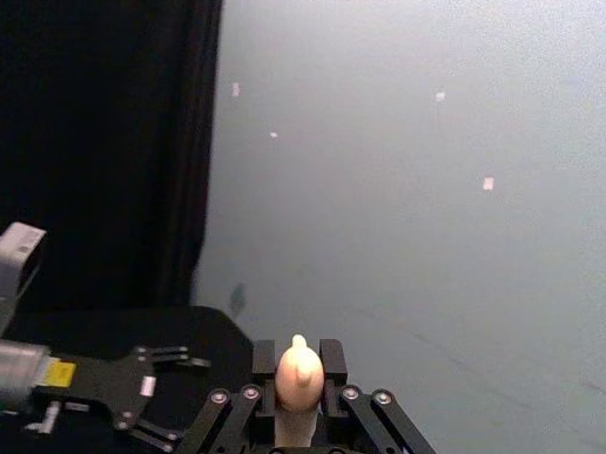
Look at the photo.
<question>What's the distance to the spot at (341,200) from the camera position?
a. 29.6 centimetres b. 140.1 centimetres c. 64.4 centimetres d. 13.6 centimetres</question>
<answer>c. 64.4 centimetres</answer>
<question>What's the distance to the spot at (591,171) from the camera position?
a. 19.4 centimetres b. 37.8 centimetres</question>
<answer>b. 37.8 centimetres</answer>
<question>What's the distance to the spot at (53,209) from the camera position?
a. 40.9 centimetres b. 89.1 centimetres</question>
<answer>b. 89.1 centimetres</answer>
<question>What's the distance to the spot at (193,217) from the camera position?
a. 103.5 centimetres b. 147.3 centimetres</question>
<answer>a. 103.5 centimetres</answer>
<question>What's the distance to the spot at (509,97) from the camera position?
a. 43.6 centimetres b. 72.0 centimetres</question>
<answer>a. 43.6 centimetres</answer>
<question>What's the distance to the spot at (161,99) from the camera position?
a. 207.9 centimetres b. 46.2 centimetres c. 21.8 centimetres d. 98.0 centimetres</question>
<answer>d. 98.0 centimetres</answer>
